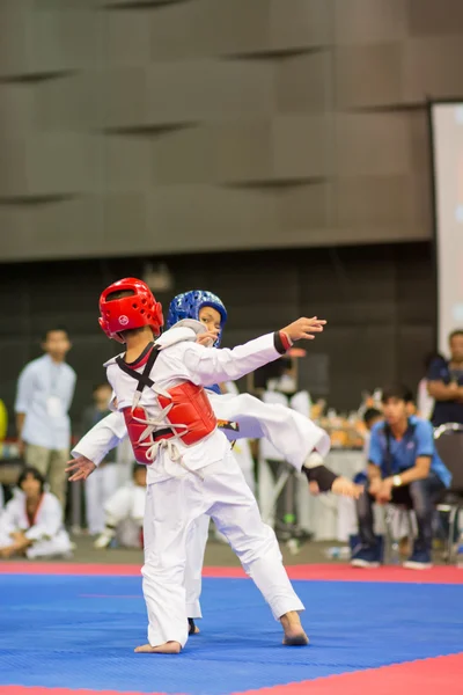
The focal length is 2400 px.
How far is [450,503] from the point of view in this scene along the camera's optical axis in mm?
15511

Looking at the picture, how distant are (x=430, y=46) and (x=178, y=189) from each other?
332cm

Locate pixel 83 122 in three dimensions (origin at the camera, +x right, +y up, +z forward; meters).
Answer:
(-1.56, 2.39, 25.43)

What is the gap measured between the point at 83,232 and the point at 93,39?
79.8 inches

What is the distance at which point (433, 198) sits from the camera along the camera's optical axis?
2097 cm

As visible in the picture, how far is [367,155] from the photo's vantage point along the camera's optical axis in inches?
934

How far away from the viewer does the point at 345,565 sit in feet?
50.6

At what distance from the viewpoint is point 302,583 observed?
12992mm

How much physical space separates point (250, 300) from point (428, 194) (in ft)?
10.6

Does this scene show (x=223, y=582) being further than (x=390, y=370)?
No

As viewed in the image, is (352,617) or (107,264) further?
(107,264)

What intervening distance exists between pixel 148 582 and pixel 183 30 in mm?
17309

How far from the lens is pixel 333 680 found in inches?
256

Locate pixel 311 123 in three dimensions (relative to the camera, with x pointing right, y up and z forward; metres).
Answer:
(0.81, 2.24, 24.01)

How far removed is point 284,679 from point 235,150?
1819 centimetres

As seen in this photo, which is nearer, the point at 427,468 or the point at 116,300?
the point at 116,300

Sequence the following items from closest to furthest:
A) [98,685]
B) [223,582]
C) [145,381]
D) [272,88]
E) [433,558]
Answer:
1. [98,685]
2. [145,381]
3. [223,582]
4. [433,558]
5. [272,88]

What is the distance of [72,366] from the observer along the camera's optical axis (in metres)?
27.1

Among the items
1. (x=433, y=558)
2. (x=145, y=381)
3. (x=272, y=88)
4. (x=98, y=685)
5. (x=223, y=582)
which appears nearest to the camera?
(x=98, y=685)

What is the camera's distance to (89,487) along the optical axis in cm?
2197

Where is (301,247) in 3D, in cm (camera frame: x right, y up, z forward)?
(71, 102, 2437)

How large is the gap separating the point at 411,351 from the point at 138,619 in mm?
15016

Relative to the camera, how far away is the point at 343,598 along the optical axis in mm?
11432
